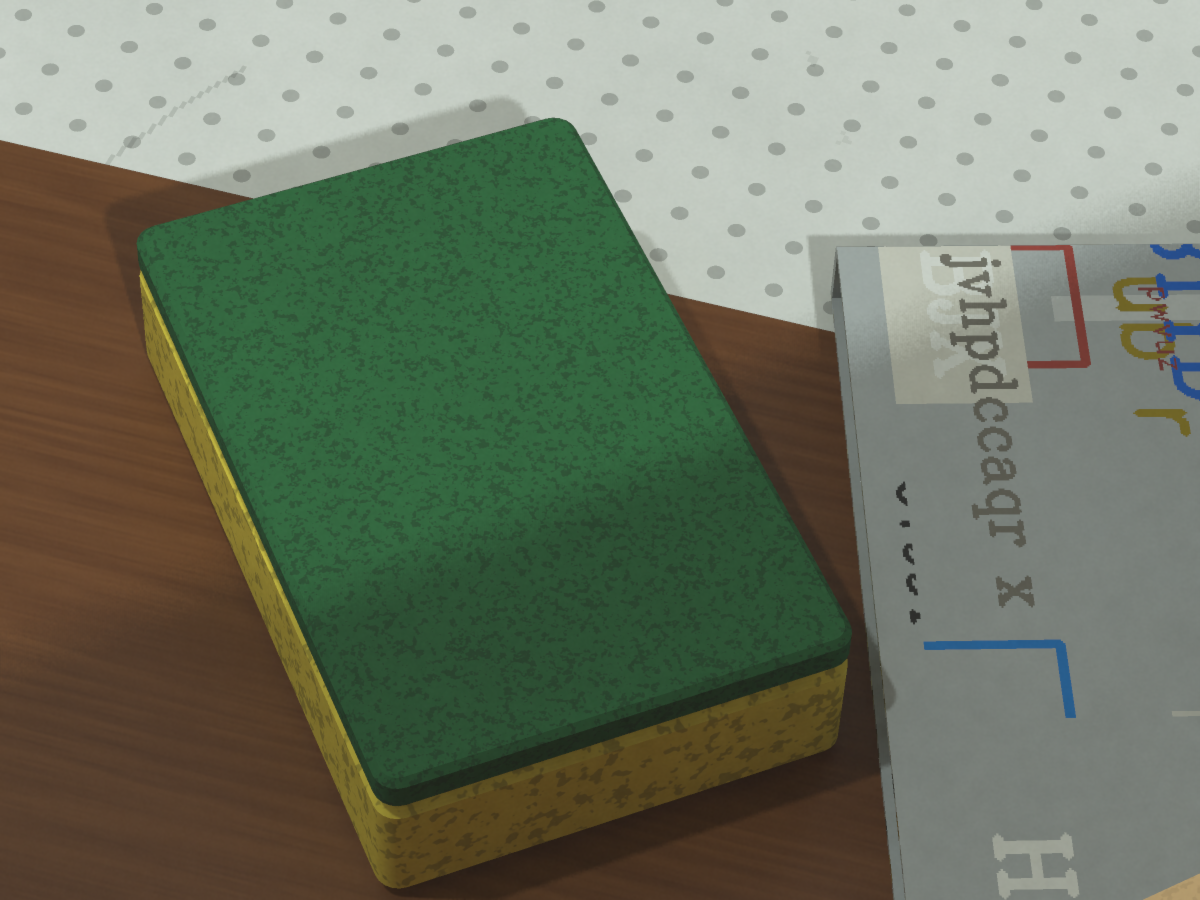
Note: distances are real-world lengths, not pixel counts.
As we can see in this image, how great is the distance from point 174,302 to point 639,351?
0.217ft

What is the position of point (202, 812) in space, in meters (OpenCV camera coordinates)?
(-0.054, 0.049, 0.518)

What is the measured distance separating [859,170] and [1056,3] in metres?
0.051

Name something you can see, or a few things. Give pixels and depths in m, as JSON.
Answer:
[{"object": "sponge", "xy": [488, 499], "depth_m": 0.520}]

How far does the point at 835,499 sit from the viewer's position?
1.823 feet

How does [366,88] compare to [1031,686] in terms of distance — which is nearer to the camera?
[1031,686]

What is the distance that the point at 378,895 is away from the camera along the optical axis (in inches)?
20.11

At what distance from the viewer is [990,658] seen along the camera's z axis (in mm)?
525

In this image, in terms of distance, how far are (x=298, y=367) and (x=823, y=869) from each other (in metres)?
0.101

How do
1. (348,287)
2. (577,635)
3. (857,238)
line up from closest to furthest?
(577,635), (348,287), (857,238)

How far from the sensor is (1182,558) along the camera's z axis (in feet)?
1.760

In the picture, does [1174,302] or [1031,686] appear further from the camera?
[1174,302]

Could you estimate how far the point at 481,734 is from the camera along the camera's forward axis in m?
0.495

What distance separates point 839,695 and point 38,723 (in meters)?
0.110

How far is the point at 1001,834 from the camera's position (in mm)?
506

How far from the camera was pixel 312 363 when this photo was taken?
1.752 ft

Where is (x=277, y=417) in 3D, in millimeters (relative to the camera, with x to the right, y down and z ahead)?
(-44, -4, 528)

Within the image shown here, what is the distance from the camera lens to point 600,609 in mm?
509
